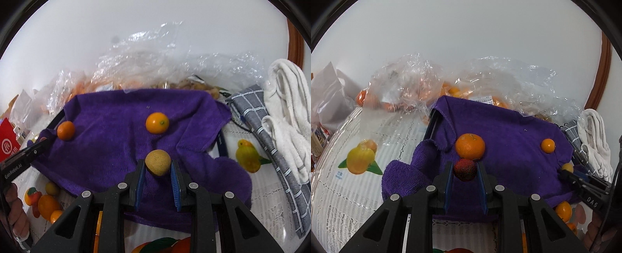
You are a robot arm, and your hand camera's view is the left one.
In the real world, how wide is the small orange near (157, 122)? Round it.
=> About 3 cm, judging by the image.
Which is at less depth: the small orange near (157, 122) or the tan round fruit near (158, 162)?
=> The tan round fruit is closer.
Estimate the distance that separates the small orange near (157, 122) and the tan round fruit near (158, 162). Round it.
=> I'd say 7 cm.
